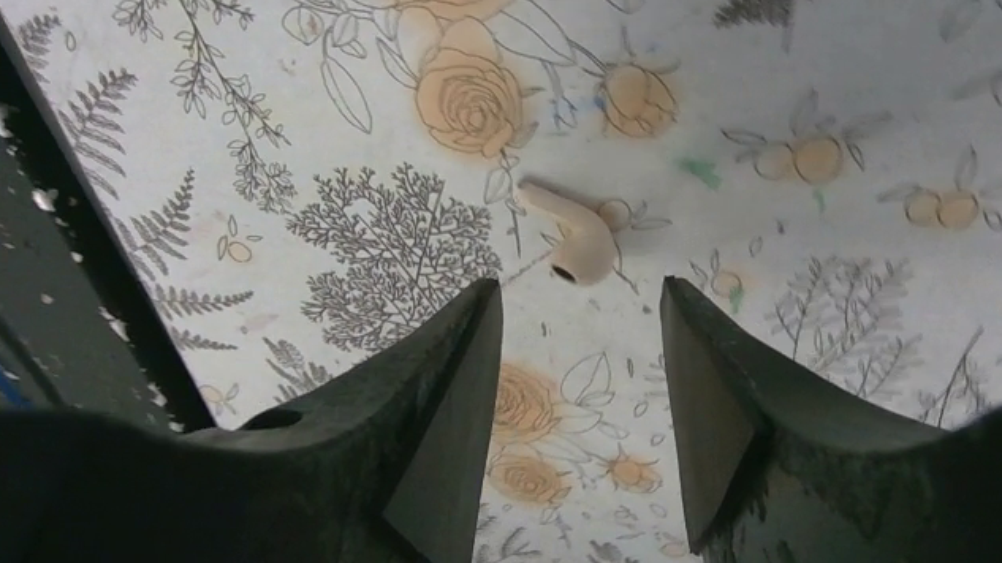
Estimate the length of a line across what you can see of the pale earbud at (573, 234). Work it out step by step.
Real size ≈ 2.6 cm
Edge pixels: (553, 194), (597, 281)
Size in the image = sqrt((597 - 553)^2 + (281 - 194)^2) = 97 px
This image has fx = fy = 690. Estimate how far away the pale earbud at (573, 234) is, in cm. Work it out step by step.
Depth = focal length * real size / size in the image = 690 * 2.6 / 97 = 18.5 cm
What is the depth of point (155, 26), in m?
0.16
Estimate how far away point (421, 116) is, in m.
0.17
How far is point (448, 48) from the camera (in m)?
0.15
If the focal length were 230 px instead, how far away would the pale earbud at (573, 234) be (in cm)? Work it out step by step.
Depth = focal length * real size / size in the image = 230 * 2.6 / 97 = 6.2 cm
